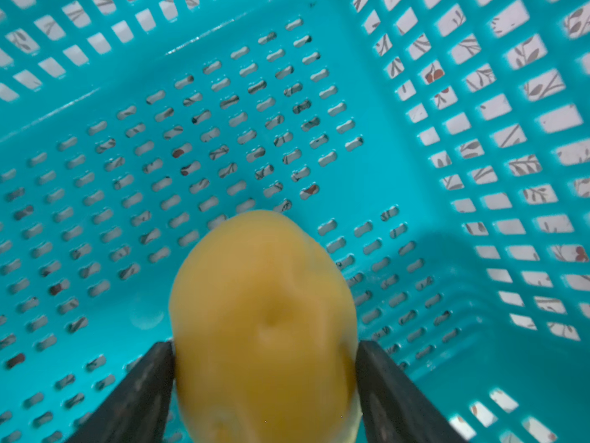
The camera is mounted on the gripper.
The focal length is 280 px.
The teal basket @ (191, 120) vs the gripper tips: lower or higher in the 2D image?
higher

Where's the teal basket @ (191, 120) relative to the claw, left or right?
left

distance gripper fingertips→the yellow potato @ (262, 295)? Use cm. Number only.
2.7

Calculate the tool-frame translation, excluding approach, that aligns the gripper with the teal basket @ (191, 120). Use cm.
left: 3.3, up: 5.7

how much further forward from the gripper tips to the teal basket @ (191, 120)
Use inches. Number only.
2.9

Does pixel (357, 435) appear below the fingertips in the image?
yes

